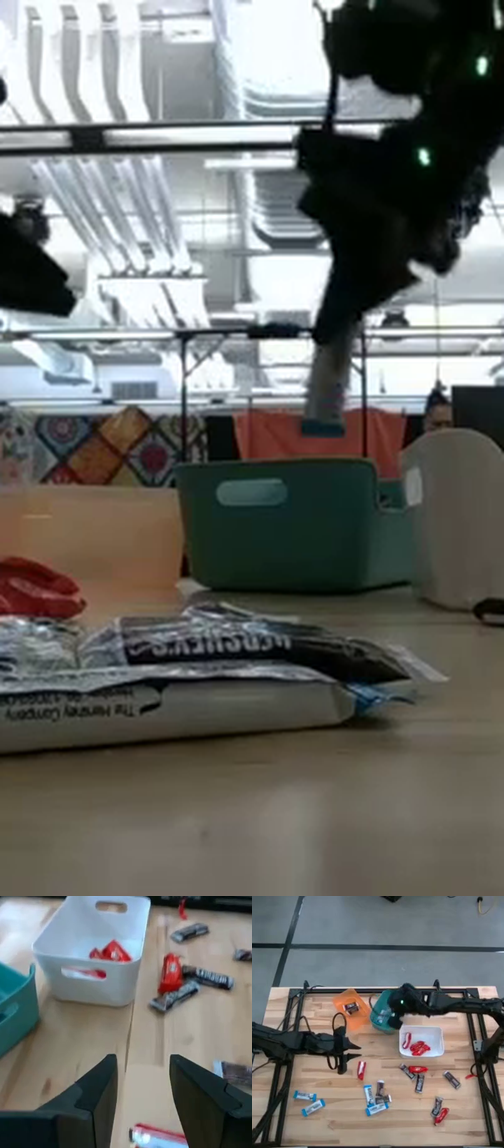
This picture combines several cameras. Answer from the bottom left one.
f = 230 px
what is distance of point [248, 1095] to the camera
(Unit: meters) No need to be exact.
Looks like 0.07 m.
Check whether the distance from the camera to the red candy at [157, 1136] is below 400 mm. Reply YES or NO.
YES.
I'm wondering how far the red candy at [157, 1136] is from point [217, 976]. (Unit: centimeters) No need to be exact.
Somewhere around 26 cm.
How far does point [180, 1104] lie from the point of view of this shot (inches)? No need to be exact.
Somewhere near 4 in.
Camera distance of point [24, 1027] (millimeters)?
It's about 271 mm away.
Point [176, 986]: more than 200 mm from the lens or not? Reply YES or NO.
YES.
